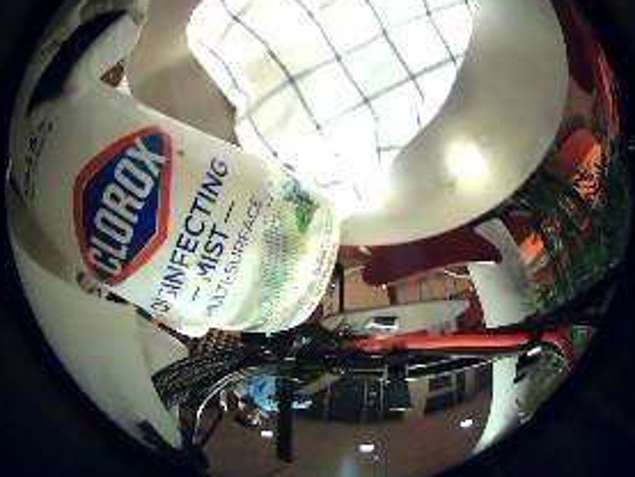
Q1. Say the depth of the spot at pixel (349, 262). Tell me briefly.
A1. Depth: 221 cm.

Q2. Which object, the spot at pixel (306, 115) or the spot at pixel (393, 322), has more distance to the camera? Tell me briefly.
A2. My answer is the spot at pixel (393, 322).

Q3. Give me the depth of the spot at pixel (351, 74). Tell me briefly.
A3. It's 11 cm away.

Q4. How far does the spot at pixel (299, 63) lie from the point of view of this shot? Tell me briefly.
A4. Depth: 10 cm.

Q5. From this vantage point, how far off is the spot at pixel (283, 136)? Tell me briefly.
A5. About 15 cm from the camera.

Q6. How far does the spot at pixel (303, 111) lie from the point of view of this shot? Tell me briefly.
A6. The spot at pixel (303, 111) sits about 13 cm away.

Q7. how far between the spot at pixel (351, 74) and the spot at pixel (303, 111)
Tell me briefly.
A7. Around 6 cm, point to point.

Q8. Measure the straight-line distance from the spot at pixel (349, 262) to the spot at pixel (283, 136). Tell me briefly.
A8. About 215 cm, straight-line.

